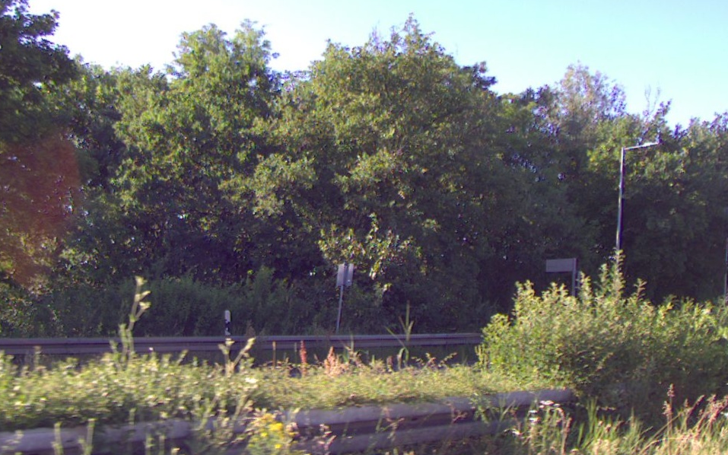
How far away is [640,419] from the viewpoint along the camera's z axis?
6.51 meters

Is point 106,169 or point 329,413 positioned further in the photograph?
point 106,169

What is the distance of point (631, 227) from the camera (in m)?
41.2

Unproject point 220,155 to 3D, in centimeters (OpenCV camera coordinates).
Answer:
(-538, -261, 2803)

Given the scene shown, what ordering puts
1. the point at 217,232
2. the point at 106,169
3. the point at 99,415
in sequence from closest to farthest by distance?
1. the point at 99,415
2. the point at 217,232
3. the point at 106,169

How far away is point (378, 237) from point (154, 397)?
1828cm

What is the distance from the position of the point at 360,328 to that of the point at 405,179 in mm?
5503

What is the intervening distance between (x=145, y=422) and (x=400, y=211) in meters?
21.6

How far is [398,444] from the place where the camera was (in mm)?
5143

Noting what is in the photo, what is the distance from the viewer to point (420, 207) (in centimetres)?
2582

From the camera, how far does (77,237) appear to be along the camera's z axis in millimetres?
29091

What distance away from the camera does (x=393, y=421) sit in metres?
5.02

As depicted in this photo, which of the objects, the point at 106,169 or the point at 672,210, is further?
the point at 672,210

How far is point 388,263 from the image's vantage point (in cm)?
2282

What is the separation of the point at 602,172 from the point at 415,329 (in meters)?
24.7

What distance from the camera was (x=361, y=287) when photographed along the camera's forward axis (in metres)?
21.8

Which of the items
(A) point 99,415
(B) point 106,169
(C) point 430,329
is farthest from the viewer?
(B) point 106,169

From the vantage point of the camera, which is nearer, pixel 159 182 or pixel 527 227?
pixel 159 182

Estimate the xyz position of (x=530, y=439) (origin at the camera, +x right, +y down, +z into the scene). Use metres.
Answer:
(1.06, 1.33, 5.02)

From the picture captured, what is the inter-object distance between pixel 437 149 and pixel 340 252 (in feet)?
15.7

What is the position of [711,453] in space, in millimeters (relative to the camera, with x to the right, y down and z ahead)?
(2265, 1450, 5337)

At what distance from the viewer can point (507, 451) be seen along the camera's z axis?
198 inches

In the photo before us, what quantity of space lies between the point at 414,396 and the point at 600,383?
206 centimetres
